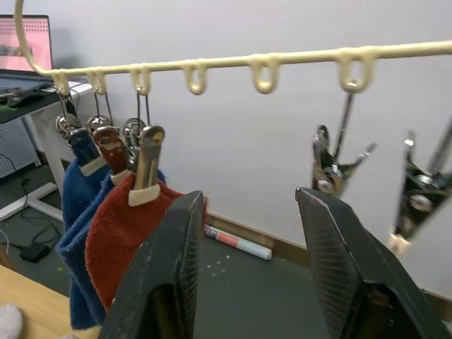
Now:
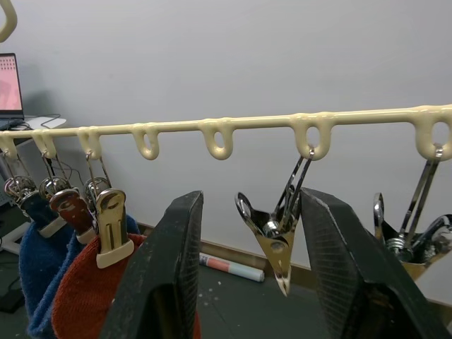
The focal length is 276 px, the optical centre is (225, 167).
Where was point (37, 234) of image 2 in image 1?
[79, 171]
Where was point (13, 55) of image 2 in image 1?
[47, 17]
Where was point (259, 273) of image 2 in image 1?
[267, 252]
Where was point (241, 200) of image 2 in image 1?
moved
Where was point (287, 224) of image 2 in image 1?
moved
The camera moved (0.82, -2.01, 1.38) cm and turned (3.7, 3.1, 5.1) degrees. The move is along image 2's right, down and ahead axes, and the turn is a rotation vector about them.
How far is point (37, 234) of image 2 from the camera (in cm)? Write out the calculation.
Same point in image 1: (79, 171)
Lens distortion: small
With the camera's turn undone = (79, 171) rotated by (-3.7, -3.1, -5.1) degrees = (60, 203)
Shift in y = 203 - 234 = -31 px
Pixels from centre = 203 - 167 = 36 px
Depth = (focal length * move down - pixels from centre * move ahead) / shift = (276 * (-2.01) - 36 * 1.38) / (-31) = (-554.76 - 49.68) / (-31) = -604.44 / (-31) = 19.5 cm
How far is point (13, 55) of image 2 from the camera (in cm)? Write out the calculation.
Same point in image 1: (47, 17)
Lens distortion: small
With the camera's turn undone = (47, 17) rotated by (-3.7, -3.1, -5.1) degrees = (19, 51)
Shift in x = 19 - 13 = 6 px, too small to triangulate
Estimated depth ~ 98.3 cm
